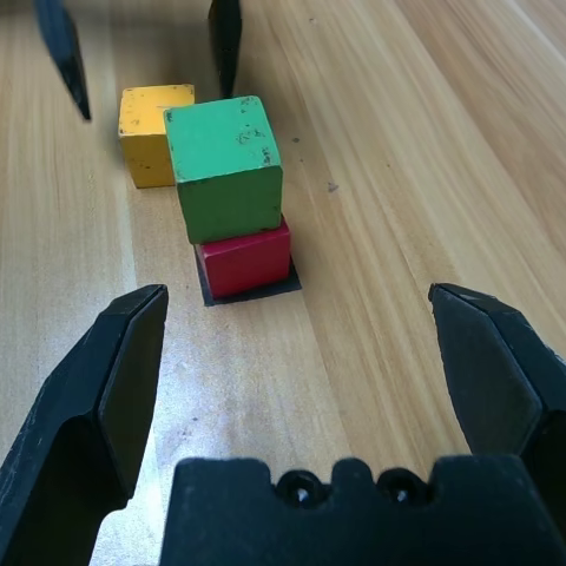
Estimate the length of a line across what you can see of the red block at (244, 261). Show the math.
True size ≈ 3.9 cm
Edges: (206, 274), (290, 247)
Size in pixels = sqrt((290 - 206)^2 + (274 - 247)^2) = 88 px
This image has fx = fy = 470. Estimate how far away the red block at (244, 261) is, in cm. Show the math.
Depth = focal length * true size / size in pixels = 470 * 3.9 / 88 = 20.8 cm
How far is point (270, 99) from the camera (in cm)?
29.9
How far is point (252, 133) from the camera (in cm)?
17.5
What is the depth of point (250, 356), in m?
0.212
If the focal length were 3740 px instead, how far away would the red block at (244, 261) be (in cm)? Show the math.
Depth = focal length * true size / size in pixels = 3740 * 3.9 / 88 = 165.8 cm
